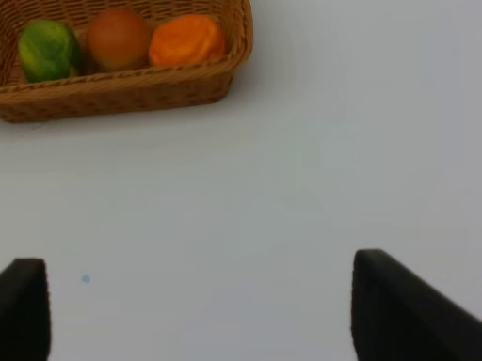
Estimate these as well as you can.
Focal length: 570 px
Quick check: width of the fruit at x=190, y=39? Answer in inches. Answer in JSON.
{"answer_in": 2.7}
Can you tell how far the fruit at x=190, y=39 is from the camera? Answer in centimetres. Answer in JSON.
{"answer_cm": 51.6}
